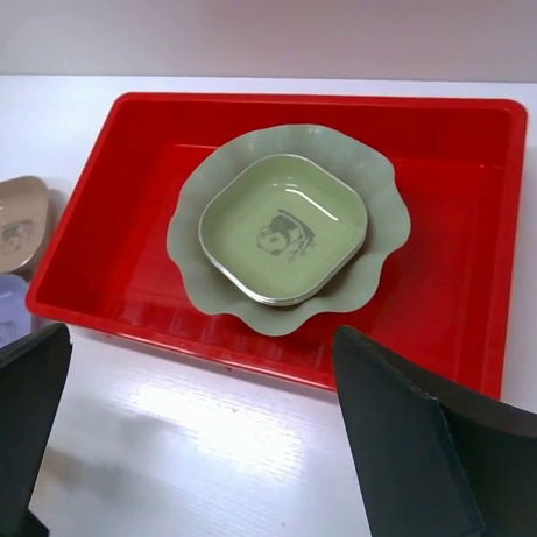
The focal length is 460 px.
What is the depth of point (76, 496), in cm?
45.5
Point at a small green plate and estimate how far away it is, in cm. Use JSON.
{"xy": [284, 226], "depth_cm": 47.1}
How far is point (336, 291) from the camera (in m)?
0.410
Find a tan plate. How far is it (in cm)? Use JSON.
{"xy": [2, 230], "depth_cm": 63.1}
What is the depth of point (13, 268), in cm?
56.6
